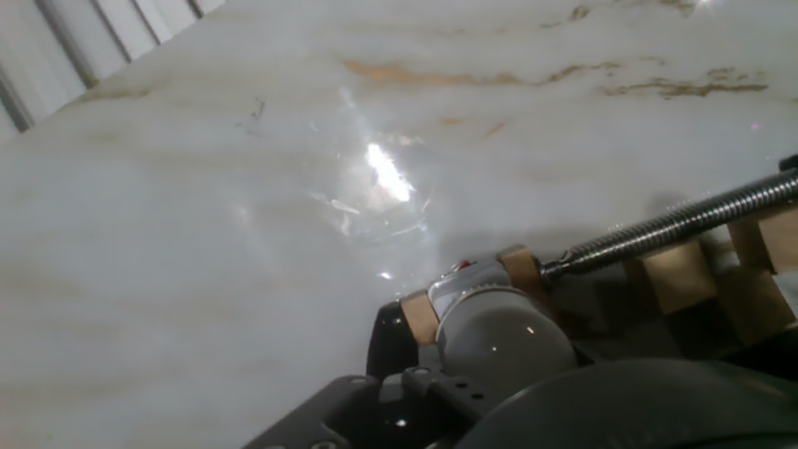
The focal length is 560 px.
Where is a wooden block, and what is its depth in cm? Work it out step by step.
Position in the image: (668, 275)
Endpoints: (661, 252), (681, 309)
Apparent size = √((681 − 661)² + (309 − 252)²) = 60 px
Actual size ≈ 2.9 cm
Depth = focal length × actual size ÷ apparent size = 560 × 2.9 ÷ 60 = 27.1 cm
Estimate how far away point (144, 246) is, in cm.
31.4
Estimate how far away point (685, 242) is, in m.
0.28
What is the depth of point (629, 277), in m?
0.30
